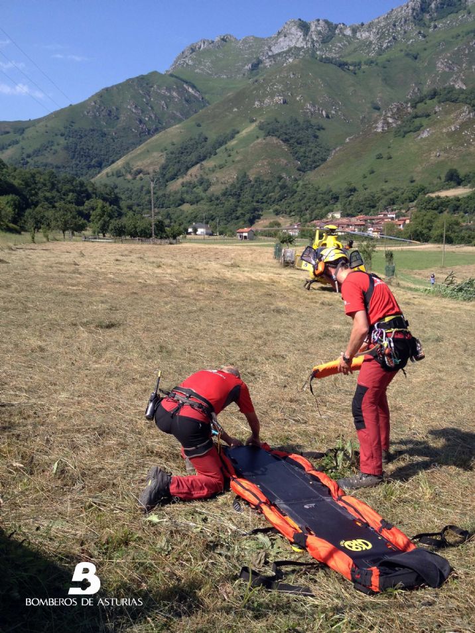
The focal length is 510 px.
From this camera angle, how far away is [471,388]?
8.99 meters

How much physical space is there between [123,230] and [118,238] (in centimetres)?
625

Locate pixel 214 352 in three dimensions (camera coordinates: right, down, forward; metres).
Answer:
(-0.45, 0.71, 9.95)

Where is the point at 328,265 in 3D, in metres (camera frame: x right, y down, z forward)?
(0.99, -0.56, 5.53)

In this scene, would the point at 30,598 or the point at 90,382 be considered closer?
the point at 30,598

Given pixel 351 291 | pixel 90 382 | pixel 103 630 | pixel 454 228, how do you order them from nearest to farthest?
pixel 103 630, pixel 351 291, pixel 90 382, pixel 454 228

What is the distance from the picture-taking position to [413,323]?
632 inches

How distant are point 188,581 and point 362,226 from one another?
74174 mm

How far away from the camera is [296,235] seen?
223 ft

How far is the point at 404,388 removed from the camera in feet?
29.2

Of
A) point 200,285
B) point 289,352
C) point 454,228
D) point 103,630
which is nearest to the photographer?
point 103,630

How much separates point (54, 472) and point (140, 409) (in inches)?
77.9

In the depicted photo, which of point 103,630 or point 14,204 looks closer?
point 103,630

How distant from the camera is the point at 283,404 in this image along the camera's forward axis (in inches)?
293

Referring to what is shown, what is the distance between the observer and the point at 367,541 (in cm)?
395

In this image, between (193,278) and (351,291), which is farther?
(193,278)

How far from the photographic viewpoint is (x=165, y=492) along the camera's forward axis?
4480 millimetres

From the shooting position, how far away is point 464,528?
440 centimetres

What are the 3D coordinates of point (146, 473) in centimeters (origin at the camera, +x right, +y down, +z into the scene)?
(-90, 156, 504)

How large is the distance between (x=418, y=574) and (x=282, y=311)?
13018mm

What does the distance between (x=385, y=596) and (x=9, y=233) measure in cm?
4824

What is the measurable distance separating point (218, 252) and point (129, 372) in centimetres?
3505

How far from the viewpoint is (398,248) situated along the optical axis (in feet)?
205
